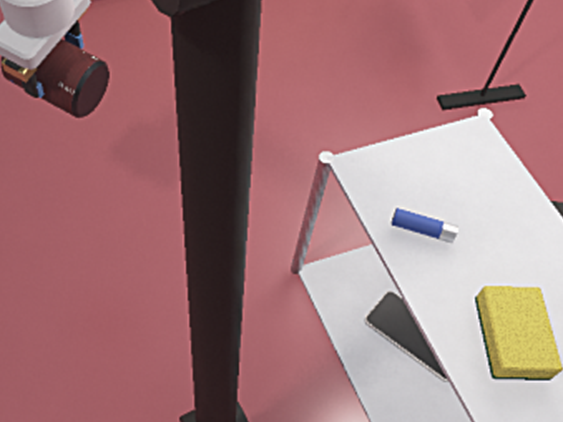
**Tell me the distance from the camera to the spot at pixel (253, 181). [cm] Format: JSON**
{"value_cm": 119.2}

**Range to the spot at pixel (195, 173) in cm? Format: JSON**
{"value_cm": 41.4}

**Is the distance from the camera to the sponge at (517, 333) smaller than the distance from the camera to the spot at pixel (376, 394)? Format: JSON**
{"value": true}

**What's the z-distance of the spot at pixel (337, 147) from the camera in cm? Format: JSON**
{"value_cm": 125.5}

